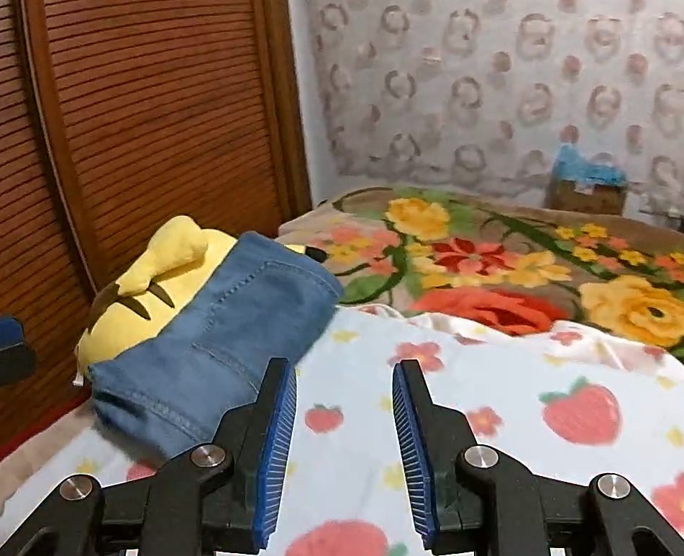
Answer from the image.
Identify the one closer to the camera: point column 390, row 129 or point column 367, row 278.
point column 367, row 278
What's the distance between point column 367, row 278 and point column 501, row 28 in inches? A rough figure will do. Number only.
53
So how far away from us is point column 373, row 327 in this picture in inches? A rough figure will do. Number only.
19
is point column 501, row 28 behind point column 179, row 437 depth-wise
yes
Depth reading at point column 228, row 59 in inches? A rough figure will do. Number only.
41
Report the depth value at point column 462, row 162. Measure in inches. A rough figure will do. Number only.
78
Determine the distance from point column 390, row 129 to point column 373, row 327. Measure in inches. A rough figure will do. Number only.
69
